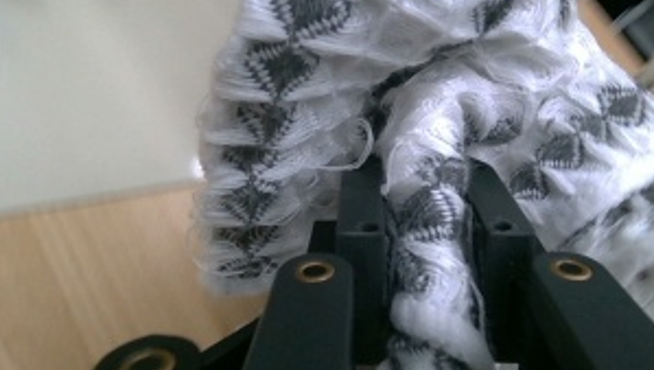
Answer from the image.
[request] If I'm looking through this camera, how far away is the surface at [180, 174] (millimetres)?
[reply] 155 millimetres, roughly.
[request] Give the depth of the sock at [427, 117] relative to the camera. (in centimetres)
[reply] Around 8.7 centimetres.
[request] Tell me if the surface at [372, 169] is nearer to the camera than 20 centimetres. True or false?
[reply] True
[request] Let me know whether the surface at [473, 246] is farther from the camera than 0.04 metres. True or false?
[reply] True
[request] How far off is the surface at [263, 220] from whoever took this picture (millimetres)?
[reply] Somewhere near 96 millimetres.
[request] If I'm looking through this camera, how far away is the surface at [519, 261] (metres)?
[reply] 0.075 metres from the camera.
